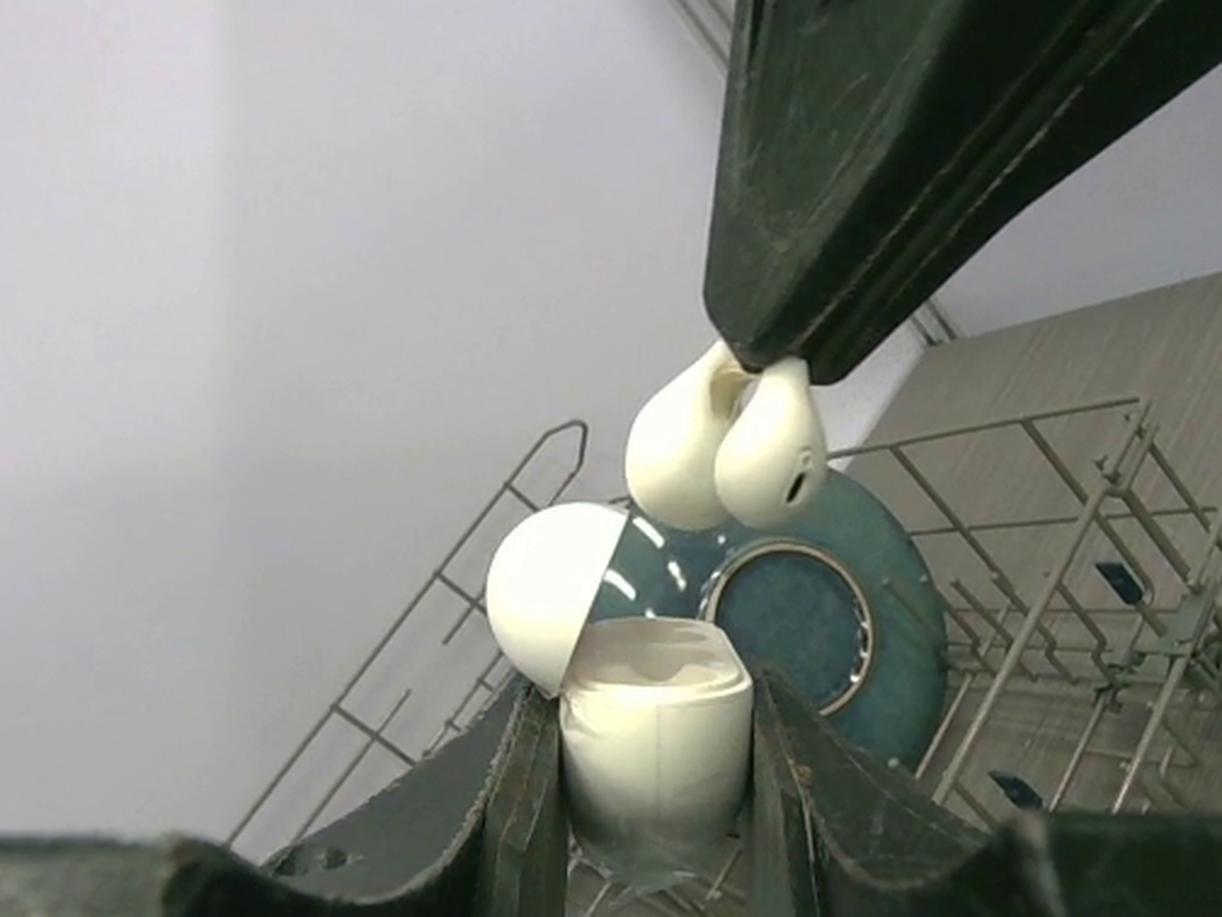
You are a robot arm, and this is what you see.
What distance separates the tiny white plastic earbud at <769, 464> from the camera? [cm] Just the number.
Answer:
9.9
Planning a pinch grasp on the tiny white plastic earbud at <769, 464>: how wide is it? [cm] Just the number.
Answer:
1.1
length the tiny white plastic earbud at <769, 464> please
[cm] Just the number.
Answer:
1.6
